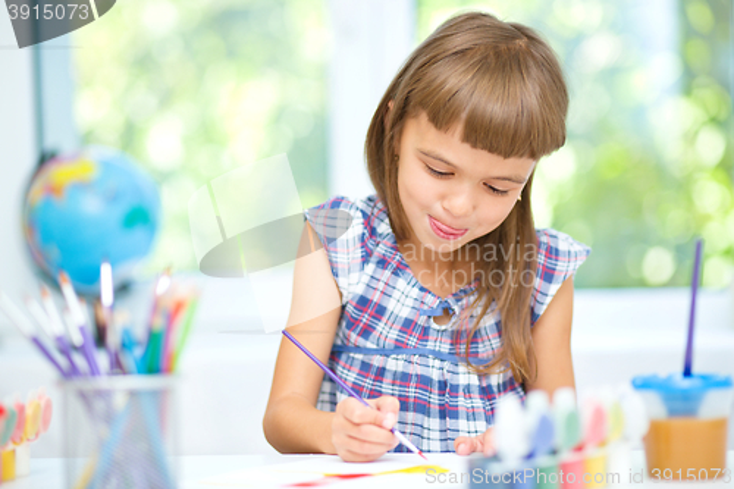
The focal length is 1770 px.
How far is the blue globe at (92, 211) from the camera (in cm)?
341.3
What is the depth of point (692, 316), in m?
1.587
